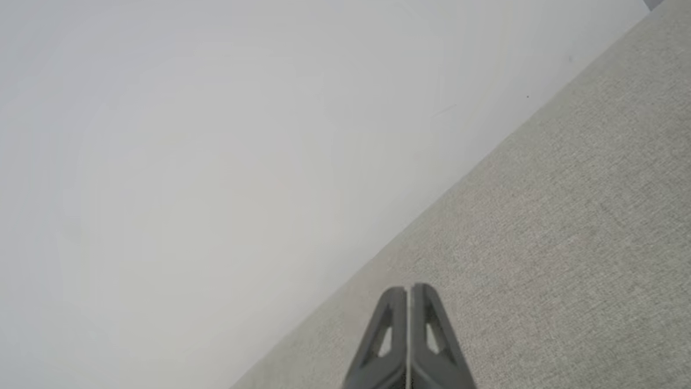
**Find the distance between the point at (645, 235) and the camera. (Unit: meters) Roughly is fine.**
0.20 m

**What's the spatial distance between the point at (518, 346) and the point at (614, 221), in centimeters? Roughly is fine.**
9 cm

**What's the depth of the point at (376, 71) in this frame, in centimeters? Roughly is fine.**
48 cm

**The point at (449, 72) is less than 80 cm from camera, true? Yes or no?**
yes

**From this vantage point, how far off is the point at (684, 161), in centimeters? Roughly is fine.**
21 cm

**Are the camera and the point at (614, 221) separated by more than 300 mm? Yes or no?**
no

